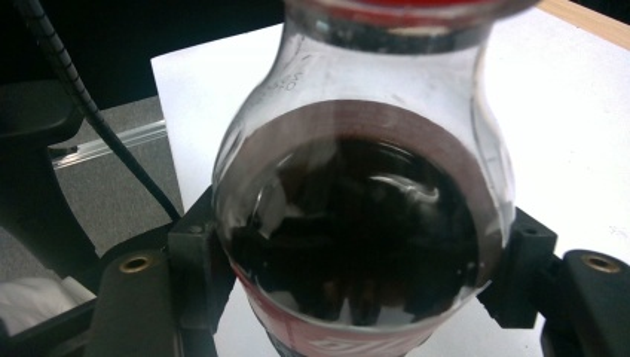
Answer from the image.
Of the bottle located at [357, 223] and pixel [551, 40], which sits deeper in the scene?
pixel [551, 40]
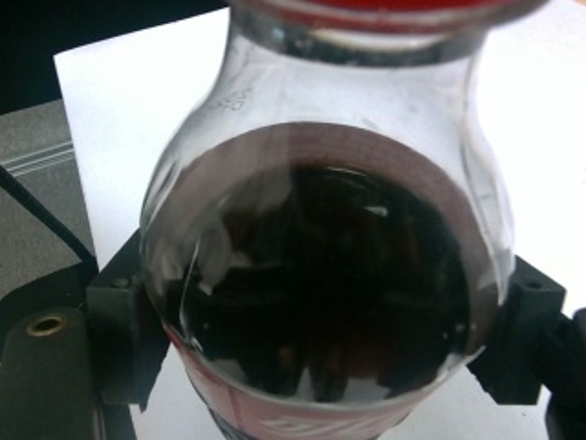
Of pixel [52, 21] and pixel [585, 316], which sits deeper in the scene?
pixel [52, 21]
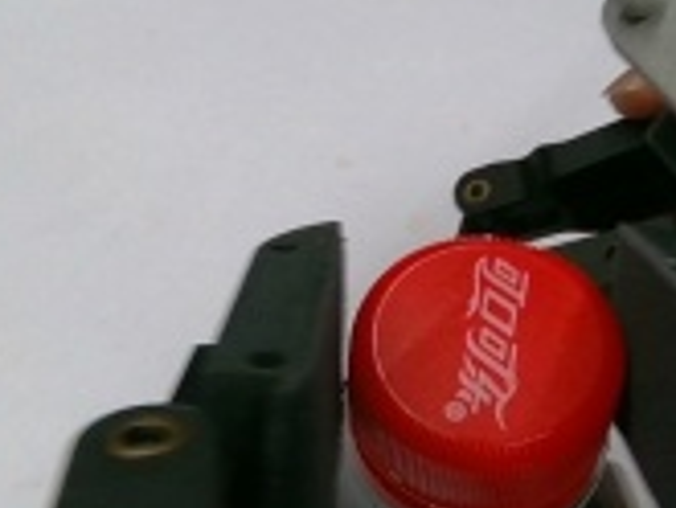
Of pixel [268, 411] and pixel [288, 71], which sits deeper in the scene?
pixel [288, 71]
